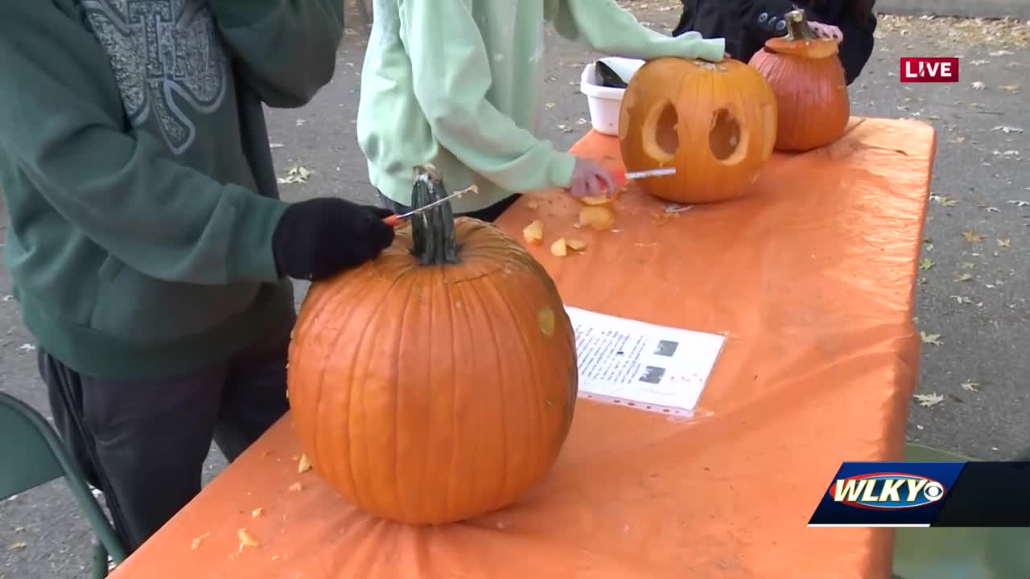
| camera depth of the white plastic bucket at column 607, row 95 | 9.4 ft. |
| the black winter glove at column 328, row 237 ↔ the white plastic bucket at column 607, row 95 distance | 4.8 ft. |
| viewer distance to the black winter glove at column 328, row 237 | 5.0 ft. |
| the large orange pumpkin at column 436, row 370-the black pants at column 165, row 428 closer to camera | The large orange pumpkin. |
